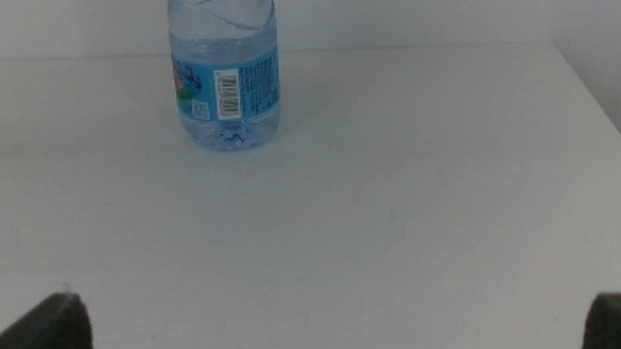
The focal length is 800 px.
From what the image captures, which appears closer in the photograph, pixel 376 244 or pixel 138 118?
pixel 376 244

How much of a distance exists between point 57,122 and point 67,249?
15.3 centimetres

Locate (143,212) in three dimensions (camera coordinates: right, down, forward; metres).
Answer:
(-0.094, 0.021, 0.447)

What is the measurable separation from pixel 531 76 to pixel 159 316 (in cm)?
35.1

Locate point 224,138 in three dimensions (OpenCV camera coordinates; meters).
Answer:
(-0.053, -0.023, 0.495)

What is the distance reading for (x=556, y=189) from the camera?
0.461 meters

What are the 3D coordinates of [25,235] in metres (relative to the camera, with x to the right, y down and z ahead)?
(-0.154, 0.033, 0.429)

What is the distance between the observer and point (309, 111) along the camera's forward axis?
0.550 meters

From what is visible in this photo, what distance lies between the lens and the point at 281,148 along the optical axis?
50.7 centimetres

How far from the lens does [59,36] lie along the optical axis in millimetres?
621

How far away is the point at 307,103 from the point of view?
56.1cm

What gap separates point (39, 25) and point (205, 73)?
21.5 cm

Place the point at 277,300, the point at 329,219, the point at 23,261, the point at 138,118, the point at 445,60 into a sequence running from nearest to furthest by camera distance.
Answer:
1. the point at 277,300
2. the point at 23,261
3. the point at 329,219
4. the point at 138,118
5. the point at 445,60

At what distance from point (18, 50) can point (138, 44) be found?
9.5 centimetres

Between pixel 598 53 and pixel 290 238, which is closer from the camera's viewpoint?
pixel 290 238

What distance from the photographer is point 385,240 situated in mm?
421

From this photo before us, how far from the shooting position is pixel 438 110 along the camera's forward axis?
0.550 m

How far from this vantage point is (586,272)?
39.7 centimetres

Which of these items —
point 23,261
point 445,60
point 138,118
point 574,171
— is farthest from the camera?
point 445,60

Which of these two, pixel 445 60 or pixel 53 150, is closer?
pixel 53 150

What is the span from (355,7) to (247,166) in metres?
0.197

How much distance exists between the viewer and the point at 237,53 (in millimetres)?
469

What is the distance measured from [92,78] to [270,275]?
0.280 m
